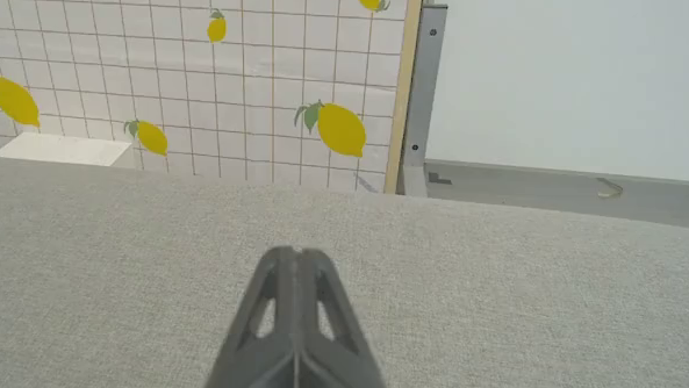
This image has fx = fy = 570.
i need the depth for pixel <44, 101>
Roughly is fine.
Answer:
98 centimeters
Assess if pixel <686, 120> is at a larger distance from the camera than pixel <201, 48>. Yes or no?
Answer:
yes
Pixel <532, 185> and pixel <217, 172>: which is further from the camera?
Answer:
pixel <532, 185>
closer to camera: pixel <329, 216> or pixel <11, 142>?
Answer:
pixel <329, 216>
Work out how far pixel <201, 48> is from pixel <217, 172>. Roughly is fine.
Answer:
22 centimeters
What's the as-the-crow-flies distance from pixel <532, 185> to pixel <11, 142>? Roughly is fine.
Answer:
101 centimeters
